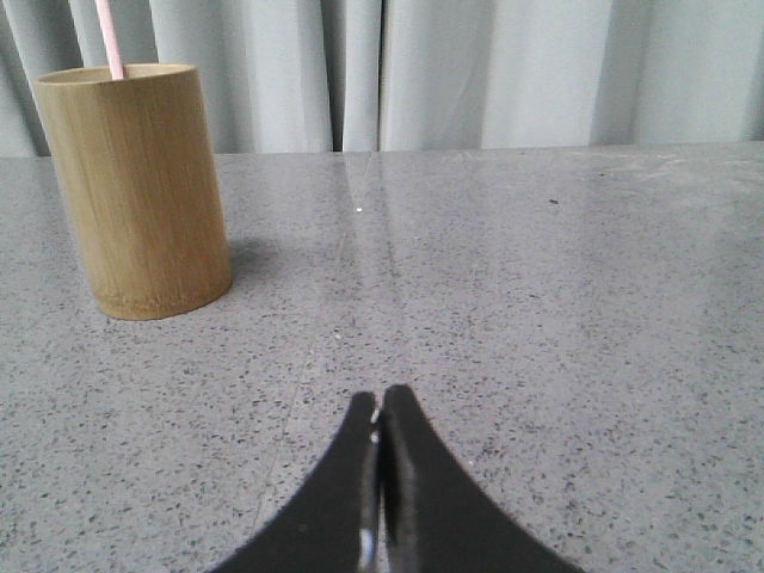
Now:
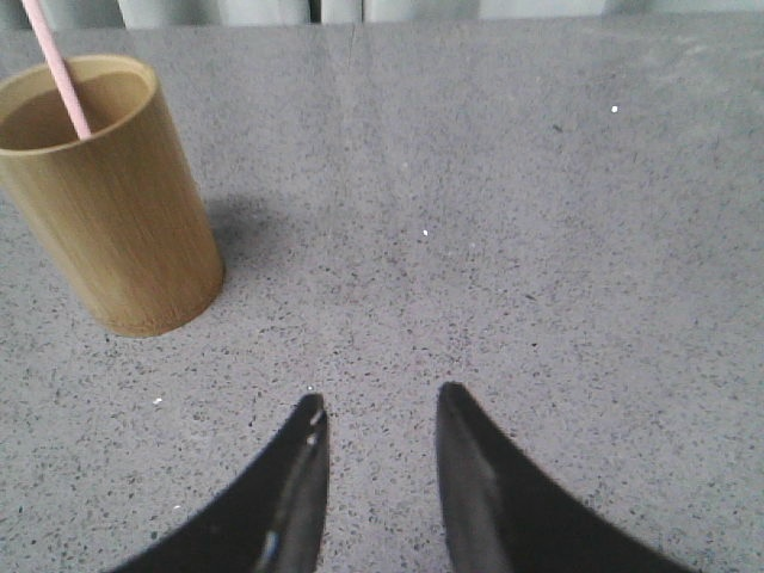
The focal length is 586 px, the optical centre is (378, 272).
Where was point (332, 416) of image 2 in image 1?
[329, 372]
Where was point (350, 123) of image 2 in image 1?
[362, 200]
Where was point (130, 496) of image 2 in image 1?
[103, 427]
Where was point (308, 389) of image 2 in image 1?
[305, 355]
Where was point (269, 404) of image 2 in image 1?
[263, 363]
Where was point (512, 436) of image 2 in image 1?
[519, 386]
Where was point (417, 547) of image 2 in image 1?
hidden
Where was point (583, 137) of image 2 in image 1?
[577, 206]
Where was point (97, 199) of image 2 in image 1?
[129, 141]
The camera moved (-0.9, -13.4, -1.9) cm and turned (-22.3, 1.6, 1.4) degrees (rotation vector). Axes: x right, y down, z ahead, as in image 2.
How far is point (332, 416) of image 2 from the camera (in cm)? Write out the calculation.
In image 1: (329, 372)
Lens distortion: small
Without the rotation = (329, 372) rotated by (22.3, -1.6, -1.4) degrees = (311, 142)
Disparity in y = 142 - 416 = -274 px
Pixels from centre = 142 - 272 = -130 px
Depth = (focal length * move down - pixels from centre * move ahead) / disparity = (586 * (-13.4) - (-130) * (-1.9)) / (-274) = (-7852.4 - 247) / (-274) = -8099.4 / (-274) = 29.6 cm
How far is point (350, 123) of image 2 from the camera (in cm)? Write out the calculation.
In image 1: (362, 200)
Lens distortion: small
Without the rotation = (362, 200) rotated by (22.3, -1.6, -1.4) degrees = (337, -56)
Disparity in y = -56 - 123 = -179 px
Pixels from centre = -56 - 272 = -328 px
Depth = (focal length * move down - pixels from centre * move ahead) / disparity = (586 * (-13.4) - (-328) * (-1.9)) / (-179) = (-7852.4 - 623.2) / (-179) = -8475.6 / (-179) = 47.3 cm
